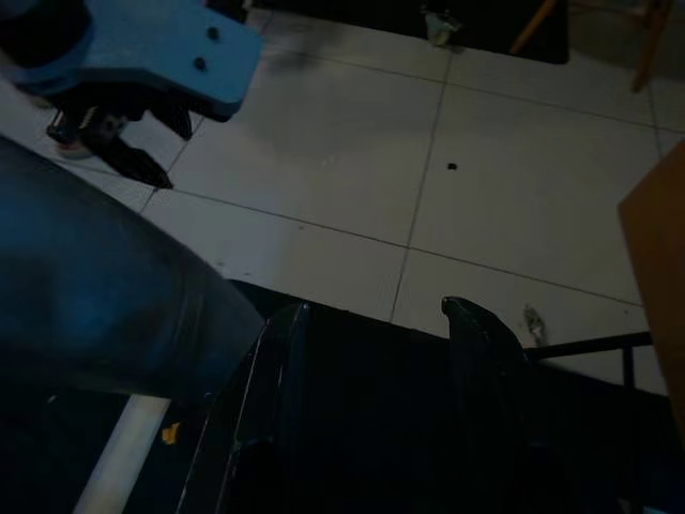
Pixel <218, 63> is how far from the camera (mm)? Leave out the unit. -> 211
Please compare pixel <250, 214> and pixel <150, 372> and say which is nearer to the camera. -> pixel <150, 372>
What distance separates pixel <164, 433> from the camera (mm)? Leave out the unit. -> 705
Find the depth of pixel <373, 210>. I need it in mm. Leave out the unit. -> 989
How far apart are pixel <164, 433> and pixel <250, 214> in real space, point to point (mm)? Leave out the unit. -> 476
